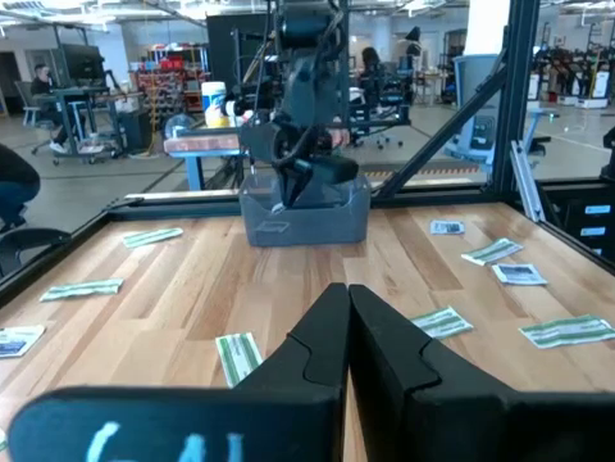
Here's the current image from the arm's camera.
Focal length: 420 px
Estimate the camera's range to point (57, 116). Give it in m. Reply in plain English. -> Seen from the camera, point (57, 116) lies at a depth of 4.327 meters.
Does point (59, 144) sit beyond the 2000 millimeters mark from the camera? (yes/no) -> yes
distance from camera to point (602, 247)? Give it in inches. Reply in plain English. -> The distance between the lens and point (602, 247) is 31.7 inches.
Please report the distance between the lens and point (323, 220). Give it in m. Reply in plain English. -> The camera sees point (323, 220) at a depth of 0.615 meters.
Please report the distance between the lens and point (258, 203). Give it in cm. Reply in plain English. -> In camera coordinates, point (258, 203) has a depth of 60.9 centimeters.
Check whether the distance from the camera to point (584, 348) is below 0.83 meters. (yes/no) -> yes
